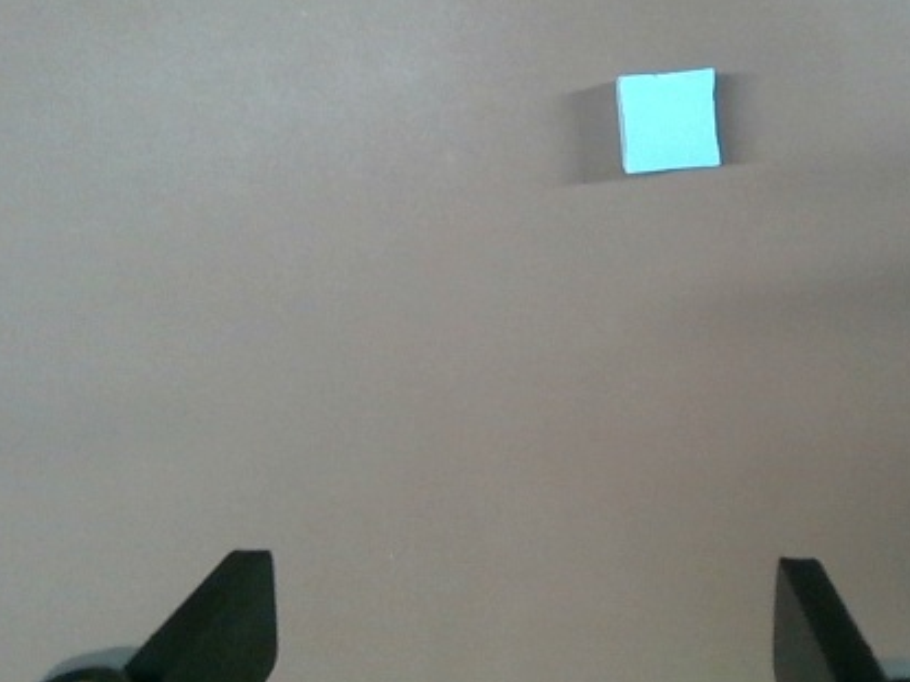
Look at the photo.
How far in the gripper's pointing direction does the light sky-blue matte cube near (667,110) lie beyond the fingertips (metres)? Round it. 0.37 metres
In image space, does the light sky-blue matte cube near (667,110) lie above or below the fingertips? Above
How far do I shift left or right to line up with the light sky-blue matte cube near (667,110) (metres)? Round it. Right by 0.06 metres
